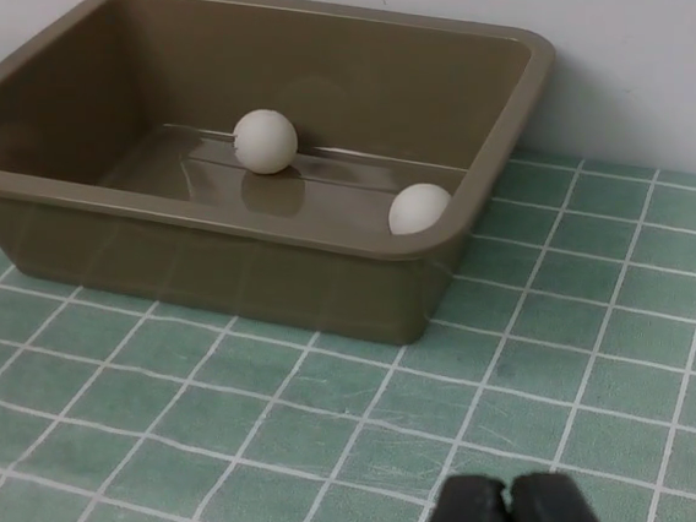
range delta the spot at (593, 257) minus the spot at (270, 477) (cm)	10.9
the spot at (101, 183)/the spot at (326, 337) closer to camera	spot at (326, 337)
camera-to-spot at (411, 123) distance (cm)	71.3
